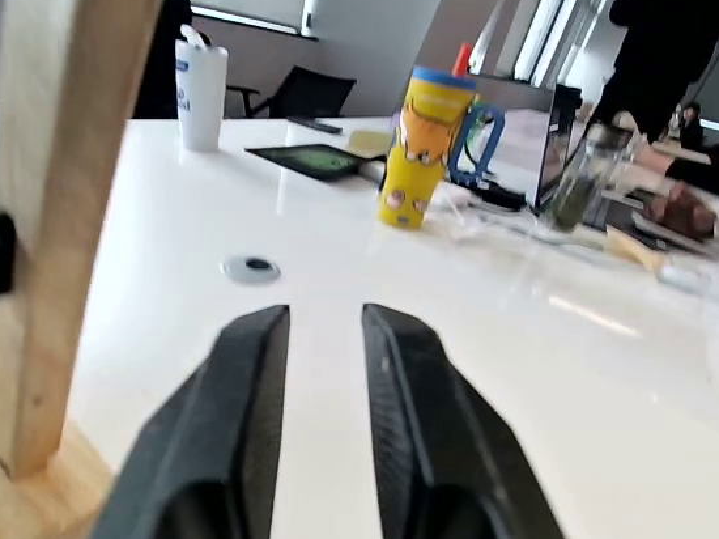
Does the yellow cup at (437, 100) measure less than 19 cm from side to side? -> Yes.
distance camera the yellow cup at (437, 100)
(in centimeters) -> 48.6 cm.
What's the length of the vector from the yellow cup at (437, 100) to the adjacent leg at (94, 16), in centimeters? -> 49.0 cm.
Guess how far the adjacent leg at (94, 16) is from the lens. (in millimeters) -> 77 mm.
